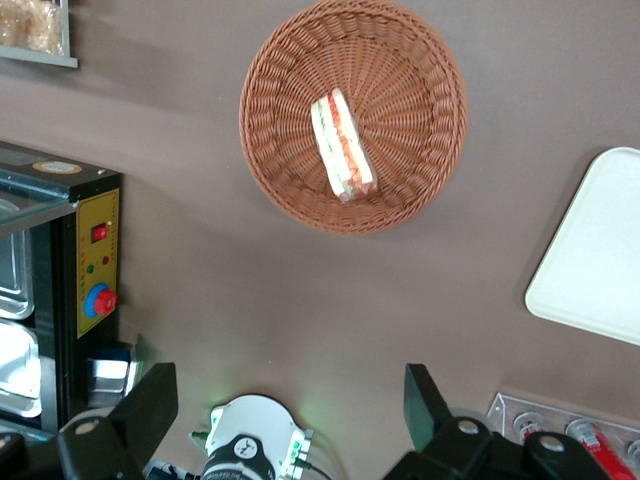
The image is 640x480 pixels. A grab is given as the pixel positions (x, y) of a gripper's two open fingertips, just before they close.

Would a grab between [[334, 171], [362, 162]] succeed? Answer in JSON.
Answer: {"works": false, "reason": "too_narrow"}

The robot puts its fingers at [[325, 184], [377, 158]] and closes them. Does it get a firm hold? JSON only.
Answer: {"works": true}

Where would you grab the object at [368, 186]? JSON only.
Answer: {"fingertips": [[318, 176], [373, 145]]}

